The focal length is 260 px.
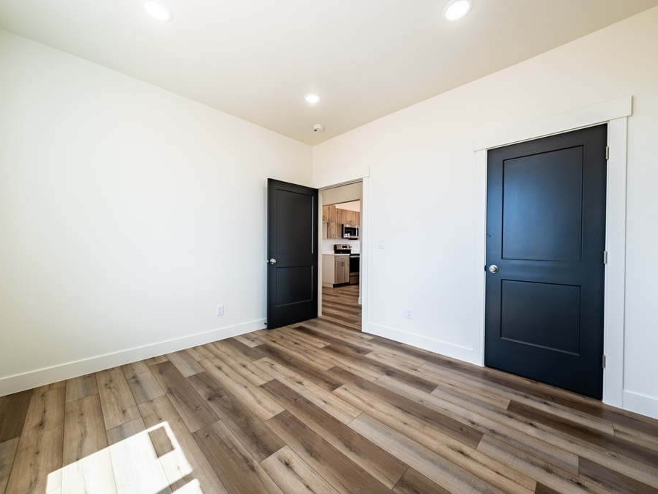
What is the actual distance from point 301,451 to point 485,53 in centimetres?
324

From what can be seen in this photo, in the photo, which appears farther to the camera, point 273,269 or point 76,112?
point 273,269

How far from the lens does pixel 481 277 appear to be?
8.14 ft

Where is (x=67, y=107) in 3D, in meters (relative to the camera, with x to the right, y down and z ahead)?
(-2.26, -1.20, 2.20)

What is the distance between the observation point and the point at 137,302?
8.39ft

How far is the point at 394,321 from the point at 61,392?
3.14 metres

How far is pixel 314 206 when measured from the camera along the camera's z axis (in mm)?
4085

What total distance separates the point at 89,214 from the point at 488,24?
11.8 ft

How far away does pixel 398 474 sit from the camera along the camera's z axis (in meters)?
1.30

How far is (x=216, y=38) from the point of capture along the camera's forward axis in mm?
2038

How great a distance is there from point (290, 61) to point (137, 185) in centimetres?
190

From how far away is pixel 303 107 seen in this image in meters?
3.05

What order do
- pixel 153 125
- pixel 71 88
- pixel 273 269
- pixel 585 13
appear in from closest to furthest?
pixel 585 13
pixel 71 88
pixel 153 125
pixel 273 269

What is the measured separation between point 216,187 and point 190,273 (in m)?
1.07

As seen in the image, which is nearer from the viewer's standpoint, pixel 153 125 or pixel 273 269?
pixel 153 125

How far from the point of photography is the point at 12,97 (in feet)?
6.53

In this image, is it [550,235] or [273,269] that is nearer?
[550,235]

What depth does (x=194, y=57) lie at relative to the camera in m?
2.25

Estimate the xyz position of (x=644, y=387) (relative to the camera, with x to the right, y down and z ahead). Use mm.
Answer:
(2171, 970, 1782)

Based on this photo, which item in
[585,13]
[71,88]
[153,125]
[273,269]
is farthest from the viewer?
[273,269]

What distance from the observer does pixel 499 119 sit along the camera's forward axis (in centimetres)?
240

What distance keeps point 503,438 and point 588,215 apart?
1.74 m

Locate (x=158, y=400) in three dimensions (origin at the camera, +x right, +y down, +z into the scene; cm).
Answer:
(-127, 114, 189)
